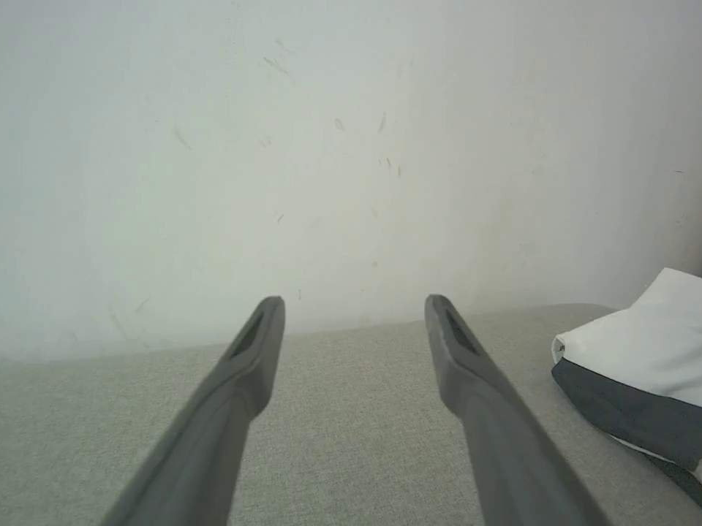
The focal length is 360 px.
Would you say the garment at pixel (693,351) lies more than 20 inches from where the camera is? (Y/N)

N

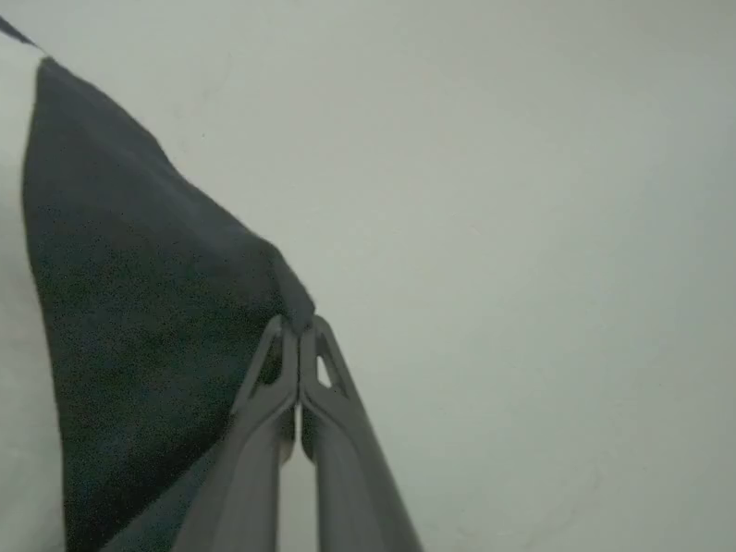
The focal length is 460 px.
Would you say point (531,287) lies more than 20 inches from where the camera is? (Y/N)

N

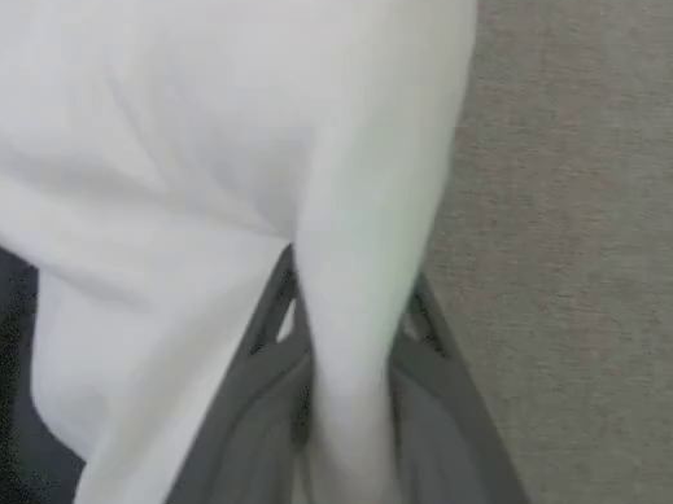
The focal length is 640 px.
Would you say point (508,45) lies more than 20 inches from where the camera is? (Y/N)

N

